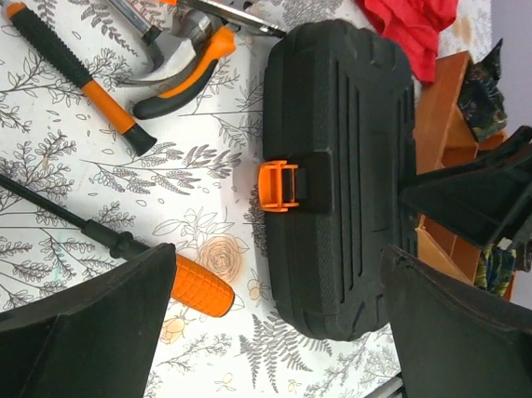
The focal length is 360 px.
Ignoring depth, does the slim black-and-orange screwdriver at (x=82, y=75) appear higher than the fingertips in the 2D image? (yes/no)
Yes.
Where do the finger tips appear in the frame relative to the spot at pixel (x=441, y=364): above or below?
The finger tips appear above the spot at pixel (x=441, y=364) in the frame.
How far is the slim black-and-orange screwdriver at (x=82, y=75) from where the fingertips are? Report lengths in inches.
It measures 6 in.
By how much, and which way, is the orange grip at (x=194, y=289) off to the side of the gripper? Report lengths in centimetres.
Probably 5 cm left.
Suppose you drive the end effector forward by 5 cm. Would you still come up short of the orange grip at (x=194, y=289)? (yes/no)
No
